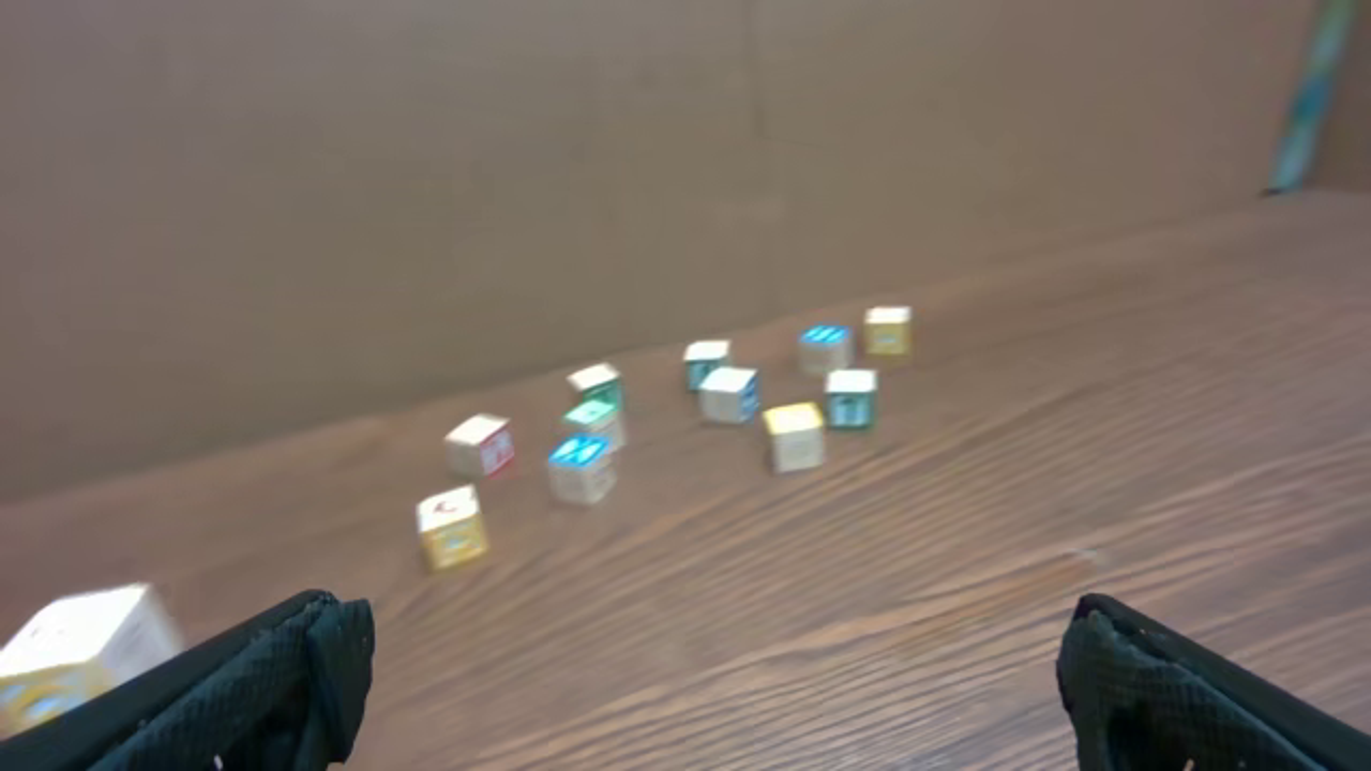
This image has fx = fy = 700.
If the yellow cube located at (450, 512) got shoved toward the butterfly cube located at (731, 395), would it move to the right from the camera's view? Yes.
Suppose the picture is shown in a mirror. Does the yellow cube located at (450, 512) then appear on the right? Yes.
